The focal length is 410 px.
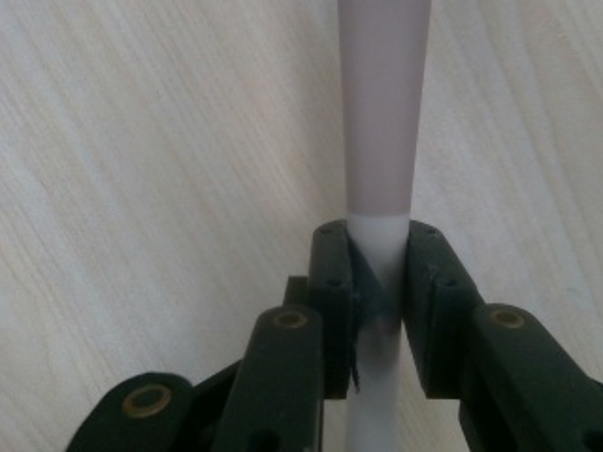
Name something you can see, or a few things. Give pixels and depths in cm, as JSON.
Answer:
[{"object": "pinkish handle", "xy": [385, 104], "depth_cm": 7.5}]

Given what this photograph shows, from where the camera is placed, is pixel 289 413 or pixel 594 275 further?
pixel 594 275

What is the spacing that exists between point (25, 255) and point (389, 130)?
0.398 ft

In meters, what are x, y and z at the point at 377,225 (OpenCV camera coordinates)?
(0.016, 0.000, 0.084)

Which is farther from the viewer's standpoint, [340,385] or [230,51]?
[230,51]

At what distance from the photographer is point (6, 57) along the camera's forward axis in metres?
0.129

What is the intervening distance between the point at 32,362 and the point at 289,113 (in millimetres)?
115

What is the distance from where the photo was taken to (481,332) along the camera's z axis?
0.064 m

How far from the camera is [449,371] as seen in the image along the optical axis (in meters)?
0.074

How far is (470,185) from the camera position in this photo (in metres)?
0.129

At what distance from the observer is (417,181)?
0.423 ft

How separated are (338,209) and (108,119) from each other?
0.076m

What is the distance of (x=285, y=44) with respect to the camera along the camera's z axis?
0.413 feet

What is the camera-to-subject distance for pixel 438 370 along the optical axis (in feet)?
0.243

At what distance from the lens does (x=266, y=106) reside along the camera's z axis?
128mm

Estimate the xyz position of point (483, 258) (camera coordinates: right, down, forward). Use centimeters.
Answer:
(6.0, 1.1, 13.1)

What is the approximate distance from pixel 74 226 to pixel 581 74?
6.62 inches

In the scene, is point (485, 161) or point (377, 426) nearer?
point (377, 426)
